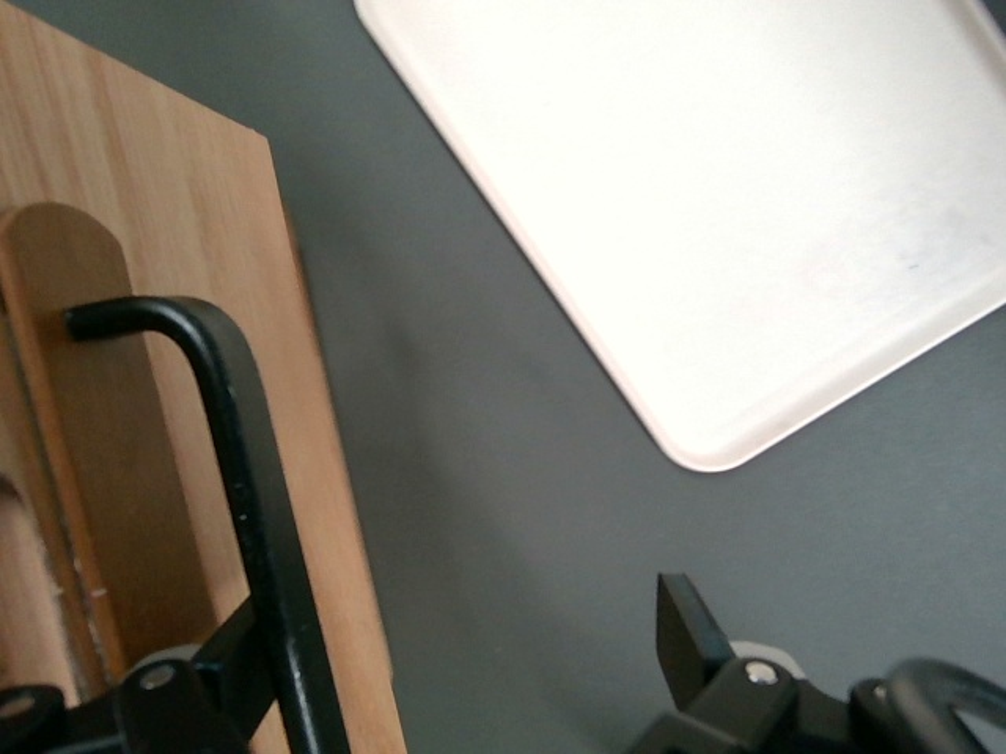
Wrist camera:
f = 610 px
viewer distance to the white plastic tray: 353 millimetres
